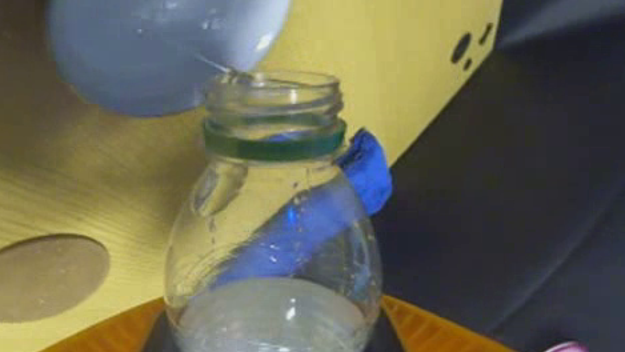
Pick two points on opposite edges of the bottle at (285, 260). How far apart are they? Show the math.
True span: about 5.8 cm
Opposite edges: (167, 260), (379, 260)
Span in pixels = 379 - 167 = 212 px
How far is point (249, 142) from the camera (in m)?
0.099
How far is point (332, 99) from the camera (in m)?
0.101
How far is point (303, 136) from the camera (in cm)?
9.8
